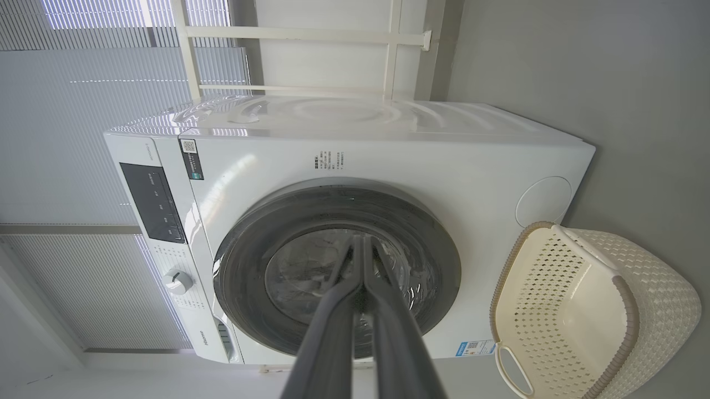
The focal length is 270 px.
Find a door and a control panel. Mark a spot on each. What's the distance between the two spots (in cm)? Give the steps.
Door: at (249, 261), depth ≈ 48.4 cm
Control panel: at (152, 202), depth ≈ 46.0 cm
Offset in the image plane ≈ 19.3 cm
Depth offset = 48.4 - 46.0 = 2.4 cm
Straight-line distance = sqrt(offset in the image plane^2 + depth offset^2) = sqrt(19.3^2 + 2.4^2) = 19.4 cm
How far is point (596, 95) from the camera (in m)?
0.469
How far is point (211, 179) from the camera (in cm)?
44.1
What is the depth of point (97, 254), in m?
1.676
